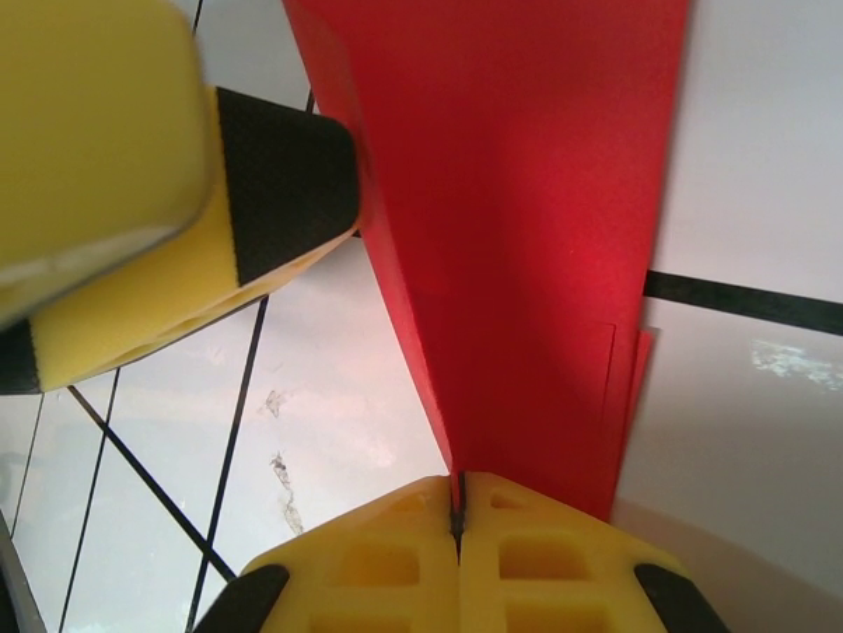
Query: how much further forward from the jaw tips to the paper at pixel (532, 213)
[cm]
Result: approximately 2.3 cm
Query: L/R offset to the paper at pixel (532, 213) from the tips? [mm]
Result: 12 mm to the right
